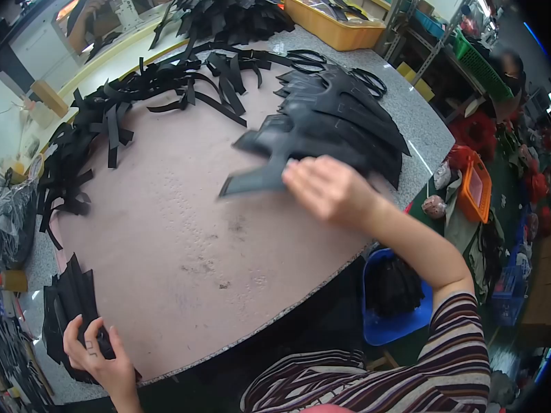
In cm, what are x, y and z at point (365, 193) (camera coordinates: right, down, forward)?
(11.7, -1.7, 25.7)

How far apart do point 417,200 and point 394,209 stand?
1.203 meters

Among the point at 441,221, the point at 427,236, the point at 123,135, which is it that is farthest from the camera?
the point at 441,221

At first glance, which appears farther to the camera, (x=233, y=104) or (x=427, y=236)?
(x=233, y=104)

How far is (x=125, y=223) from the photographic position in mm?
308

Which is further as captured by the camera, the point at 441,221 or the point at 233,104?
the point at 441,221

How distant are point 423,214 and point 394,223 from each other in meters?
1.212

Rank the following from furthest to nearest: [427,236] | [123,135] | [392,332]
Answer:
[392,332] → [123,135] → [427,236]

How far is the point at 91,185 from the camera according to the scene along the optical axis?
313 mm

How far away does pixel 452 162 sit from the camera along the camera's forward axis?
1130 millimetres

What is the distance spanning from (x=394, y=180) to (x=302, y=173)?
21.2 cm

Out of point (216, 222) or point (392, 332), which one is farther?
point (392, 332)

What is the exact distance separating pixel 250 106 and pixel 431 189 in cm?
145.0

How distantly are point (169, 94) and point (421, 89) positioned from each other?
1.554 metres

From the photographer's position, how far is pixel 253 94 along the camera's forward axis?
397 mm

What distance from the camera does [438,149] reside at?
1.389 ft

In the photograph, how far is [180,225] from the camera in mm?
320

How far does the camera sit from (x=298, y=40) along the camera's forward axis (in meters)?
0.468

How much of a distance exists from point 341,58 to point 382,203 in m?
0.455

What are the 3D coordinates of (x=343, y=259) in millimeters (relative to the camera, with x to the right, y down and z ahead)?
(116, 89, 337)

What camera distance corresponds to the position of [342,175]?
0.245 meters

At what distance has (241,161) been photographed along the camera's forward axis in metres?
0.353

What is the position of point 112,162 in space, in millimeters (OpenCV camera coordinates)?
(-318, -90, 317)
